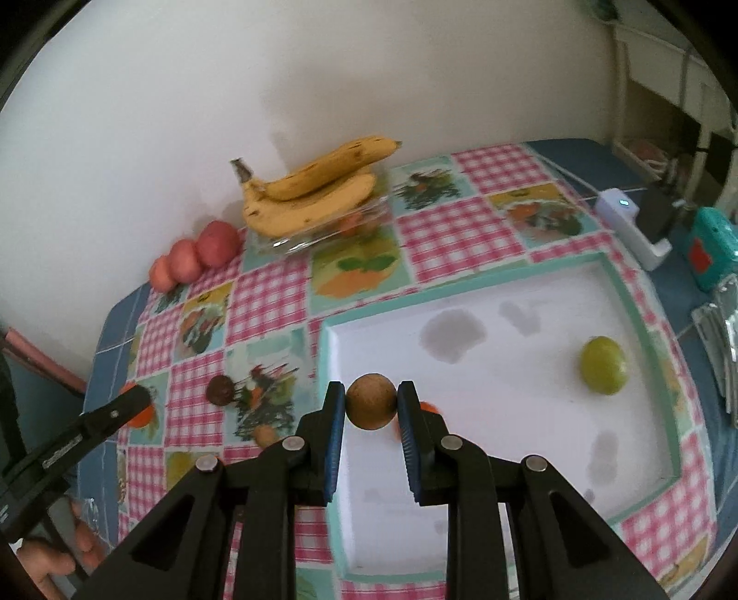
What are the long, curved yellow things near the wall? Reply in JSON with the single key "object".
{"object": "bananas"}
distance from camera to the brown fruit @ (371, 402), in cm? Roughly is fine.
11
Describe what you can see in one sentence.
My gripper is holding a round brown fruit over a white board with a pale green border, on a table with a pink-checked, fruit-patterned cloth where bananas and other fruit are set out.
I'm trying to tell which is farther from the camera, point (338, 519) or point (201, 129).
point (201, 129)
Tell me the distance from the viewpoint to point (366, 341). Answer in cm. Roughly is fine.
27
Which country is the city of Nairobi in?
Kenya
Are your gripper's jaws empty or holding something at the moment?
They are holding a round brown object.
does the tray @ (553, 339) sit further than 40 centimeters away from the lens
no
